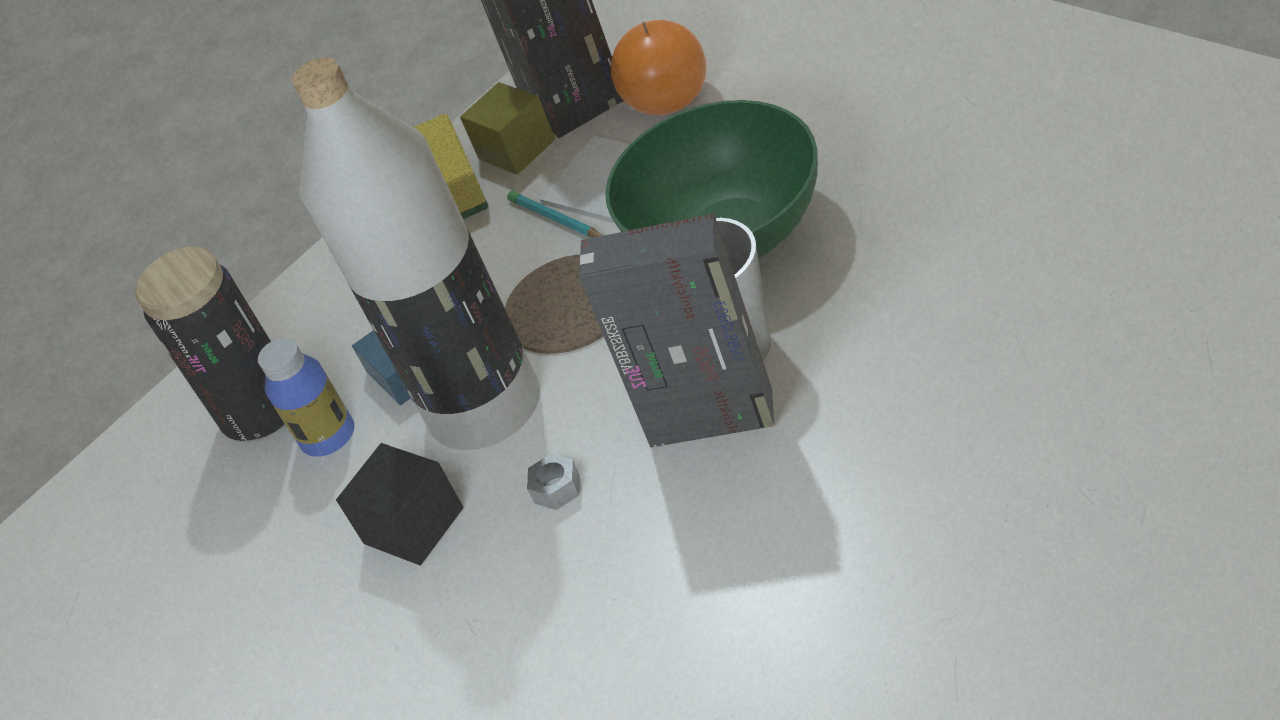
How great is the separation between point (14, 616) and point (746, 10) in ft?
2.544

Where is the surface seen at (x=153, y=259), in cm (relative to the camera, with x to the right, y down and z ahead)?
(-75.0, -15.5, 273.9)

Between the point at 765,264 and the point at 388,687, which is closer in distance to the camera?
the point at 388,687

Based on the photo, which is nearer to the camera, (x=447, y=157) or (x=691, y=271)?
(x=691, y=271)

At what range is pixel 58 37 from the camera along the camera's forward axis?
3287 mm

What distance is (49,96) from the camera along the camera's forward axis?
3.152 meters

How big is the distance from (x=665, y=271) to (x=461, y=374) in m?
0.190

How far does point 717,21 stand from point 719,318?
489mm

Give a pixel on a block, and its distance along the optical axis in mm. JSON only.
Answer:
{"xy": [400, 503], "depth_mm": 1181}

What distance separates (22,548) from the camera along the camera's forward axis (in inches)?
52.34

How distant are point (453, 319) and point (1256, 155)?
57.8 cm

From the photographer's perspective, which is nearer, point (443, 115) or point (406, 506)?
point (406, 506)

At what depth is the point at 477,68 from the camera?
285.0 centimetres

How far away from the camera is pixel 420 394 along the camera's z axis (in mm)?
1238

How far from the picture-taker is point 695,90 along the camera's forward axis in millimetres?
1443

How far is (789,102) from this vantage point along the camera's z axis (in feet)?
4.722

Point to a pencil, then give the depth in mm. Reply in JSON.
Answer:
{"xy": [552, 214], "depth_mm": 1412}

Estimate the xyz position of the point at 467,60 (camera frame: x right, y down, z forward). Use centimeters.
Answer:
(-27.9, -48.5, 287.3)

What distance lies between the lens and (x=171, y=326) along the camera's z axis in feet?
4.093
